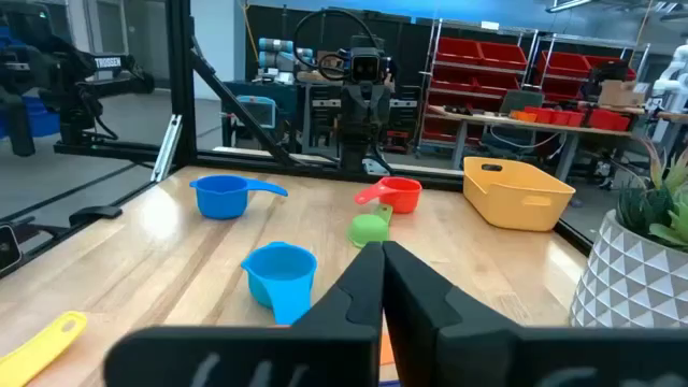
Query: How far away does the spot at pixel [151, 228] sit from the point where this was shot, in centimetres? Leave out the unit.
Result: 47.3
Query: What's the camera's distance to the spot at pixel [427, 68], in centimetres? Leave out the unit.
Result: 401.3
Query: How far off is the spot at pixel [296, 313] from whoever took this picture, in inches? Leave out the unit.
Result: 11.7
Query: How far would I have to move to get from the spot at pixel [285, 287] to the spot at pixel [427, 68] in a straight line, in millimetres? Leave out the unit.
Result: 4134
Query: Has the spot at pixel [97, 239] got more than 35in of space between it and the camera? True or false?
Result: false
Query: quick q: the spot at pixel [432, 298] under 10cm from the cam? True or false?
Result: true
